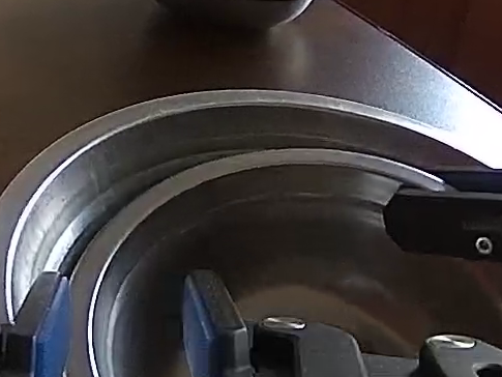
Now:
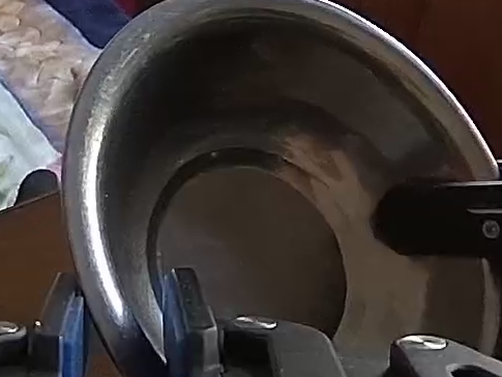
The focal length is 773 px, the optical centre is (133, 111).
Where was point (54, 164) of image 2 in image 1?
hidden
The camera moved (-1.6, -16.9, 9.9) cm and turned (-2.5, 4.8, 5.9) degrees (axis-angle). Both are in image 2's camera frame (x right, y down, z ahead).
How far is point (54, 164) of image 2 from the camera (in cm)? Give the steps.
In image 1: hidden, so can't triangulate
Depth by eye ≈ 88.2 cm
